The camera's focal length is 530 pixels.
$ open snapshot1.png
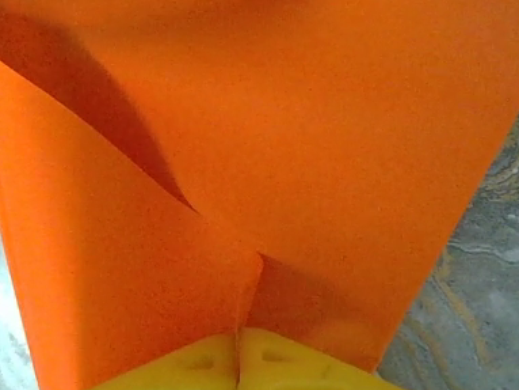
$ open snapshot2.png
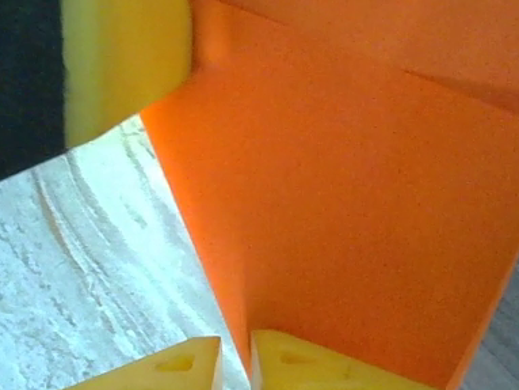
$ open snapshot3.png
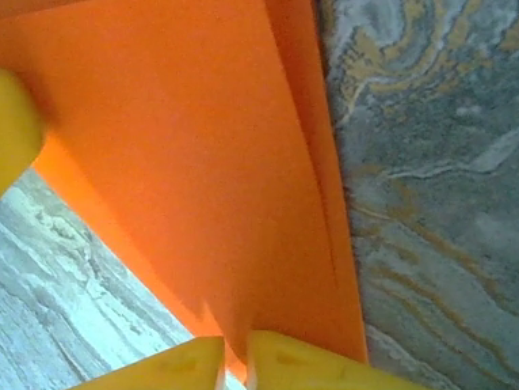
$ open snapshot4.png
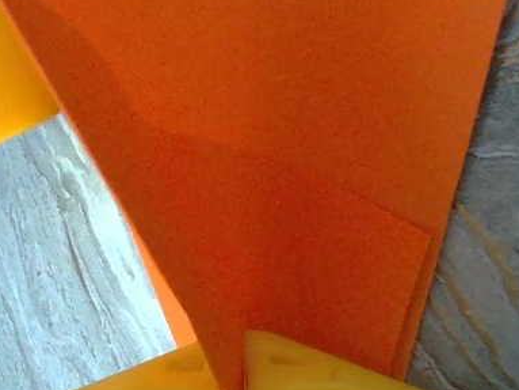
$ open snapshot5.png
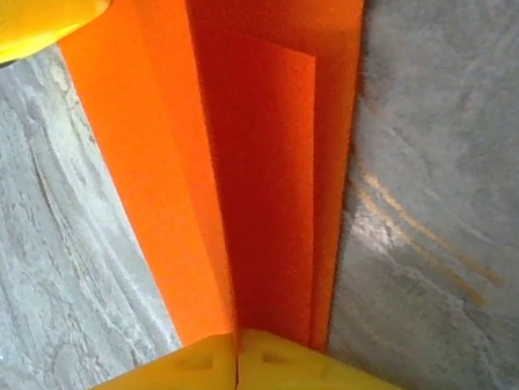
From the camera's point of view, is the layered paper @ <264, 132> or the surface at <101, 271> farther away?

The surface at <101, 271>

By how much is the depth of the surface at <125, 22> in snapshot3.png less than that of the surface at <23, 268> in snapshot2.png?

5 cm

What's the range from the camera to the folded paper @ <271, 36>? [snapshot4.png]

8 cm

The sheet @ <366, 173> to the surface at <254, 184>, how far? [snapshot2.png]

2 cm

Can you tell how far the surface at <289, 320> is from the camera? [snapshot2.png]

10 cm

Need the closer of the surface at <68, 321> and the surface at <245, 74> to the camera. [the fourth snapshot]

The surface at <245, 74>

